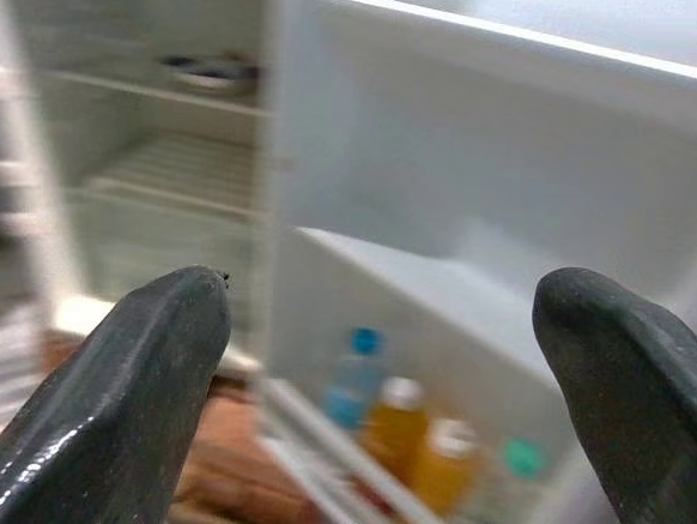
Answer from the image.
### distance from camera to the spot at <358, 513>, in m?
~0.561 metres

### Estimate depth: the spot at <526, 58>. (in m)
~0.293 metres

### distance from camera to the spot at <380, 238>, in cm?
~48.1 centimetres

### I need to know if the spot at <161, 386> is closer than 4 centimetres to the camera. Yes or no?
No

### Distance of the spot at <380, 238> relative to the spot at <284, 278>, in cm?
~12.3 centimetres

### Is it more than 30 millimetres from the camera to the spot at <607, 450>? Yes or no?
Yes

